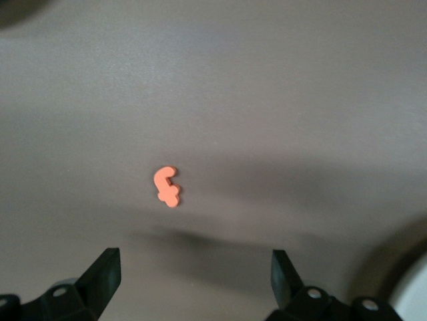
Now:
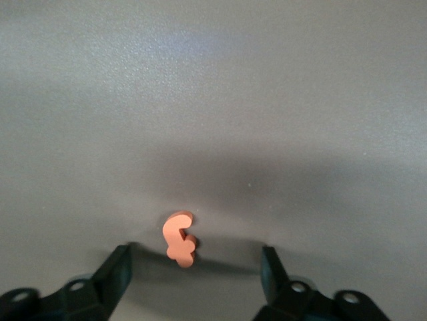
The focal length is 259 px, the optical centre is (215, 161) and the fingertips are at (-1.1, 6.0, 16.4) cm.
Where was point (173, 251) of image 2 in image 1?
[162, 195]
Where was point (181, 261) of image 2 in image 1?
[169, 202]
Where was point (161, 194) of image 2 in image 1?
[151, 155]
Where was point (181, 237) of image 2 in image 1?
[168, 184]
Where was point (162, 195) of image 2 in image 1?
[152, 155]
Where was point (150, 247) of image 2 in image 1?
[146, 195]
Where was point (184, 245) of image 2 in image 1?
[170, 189]
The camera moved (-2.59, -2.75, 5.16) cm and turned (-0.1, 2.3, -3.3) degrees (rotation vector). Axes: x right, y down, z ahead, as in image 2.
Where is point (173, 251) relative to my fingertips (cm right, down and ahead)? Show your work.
Match in image 1: (162, 195)
Lens distortion: small
Corrected for the turn = (162, 195) rotated by (0.1, -2.3, 3.3) degrees = (149, 191)
Shift in y = 191 - 251 = -60 px
Pixels from centre = 191 - 161 = 30 px
Depth = (focal length * move down - pixels from centre * move ahead) / shift = (259 * (-2.75) - 30 * 5.16) / (-60) = (-712.25 - 154.8) / (-60) = -867.05 / (-60) = 14.5 cm
Right of the camera = (x - centre x) * depth / focal length = (173 - 215) * 14.5 / 259 = -2.4 cm
Down from the camera = (y - centre y) * depth / focal length = (251 - 161) * 14.5 / 259 = 5.0 cm
From the fingertips = (right, down, depth) - fingertips = (-2.4, 5.0, 14.5) - (-1.1, 6.0, 16.4) = (-1.3, -1.0, -1.9) cm
Would the fingertips close on that exact spot? maybe
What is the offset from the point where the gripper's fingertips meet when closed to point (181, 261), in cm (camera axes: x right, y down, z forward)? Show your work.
Match in image 1: (169, 202)
Lens distortion: small
Corrected for the turn = (169, 202) rotated by (0.1, -2.3, 3.3) degrees = (156, 199)
Shift in y = 199 - 261 = -62 px
Pixels from centre = 199 - 161 = 38 px
Depth = (focal length * move down - pixels from centre * move ahead) / shift = (259 * (-2.75) - 38 * 5.16) / (-62) = (-712.25 - 196.08) / (-62) = -908.33 / (-62) = 14.7 cm
Right of the camera = (x - centre x) * depth / focal length = (181 - 215) * 14.7 / 259 = -1.9 cm
Down from the camera = (y - centre y) * depth / focal length = (261 - 161) * 14.7 / 259 = 5.7 cm
From the fingertips = (right, down, depth) - fingertips = (-1.9, 5.7, 14.7) - (-1.1, 6.0, 16.4) = (-0.8, -0.3, -1.7) cm
Would the fingertips close on that exact spot? yes
